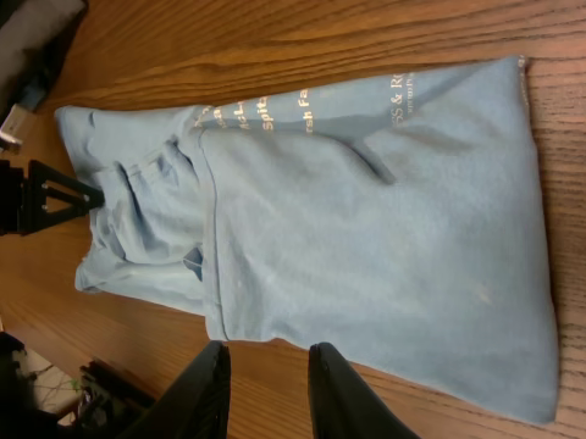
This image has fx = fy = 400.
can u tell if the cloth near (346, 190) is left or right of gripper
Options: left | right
right
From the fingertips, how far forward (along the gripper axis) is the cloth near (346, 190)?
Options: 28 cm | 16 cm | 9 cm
16 cm
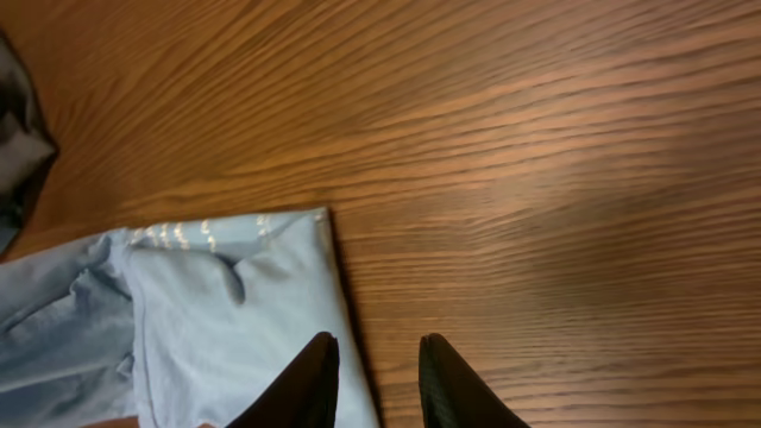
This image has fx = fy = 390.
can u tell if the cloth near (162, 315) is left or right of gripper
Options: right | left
left
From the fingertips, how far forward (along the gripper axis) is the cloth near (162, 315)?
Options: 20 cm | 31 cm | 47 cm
20 cm
